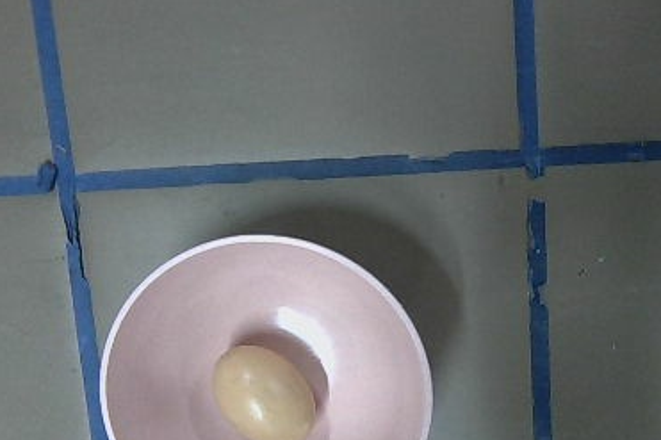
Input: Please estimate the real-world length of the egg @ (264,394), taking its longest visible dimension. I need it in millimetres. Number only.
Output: 58
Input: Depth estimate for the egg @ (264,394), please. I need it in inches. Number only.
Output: 16.0
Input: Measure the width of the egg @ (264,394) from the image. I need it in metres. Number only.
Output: 0.041
